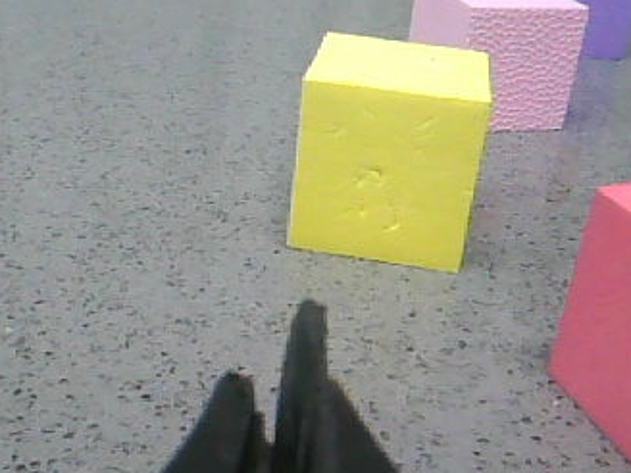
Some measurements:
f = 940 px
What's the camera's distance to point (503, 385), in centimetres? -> Around 26.6cm.
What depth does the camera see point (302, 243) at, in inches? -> Roughly 12.8in from the viewpoint.
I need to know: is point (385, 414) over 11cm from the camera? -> Yes
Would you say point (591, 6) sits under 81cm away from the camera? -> Yes
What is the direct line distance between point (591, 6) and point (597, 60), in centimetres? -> roughly 3.3cm
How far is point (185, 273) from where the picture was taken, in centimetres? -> Point (185, 273) sits about 30.5cm away.
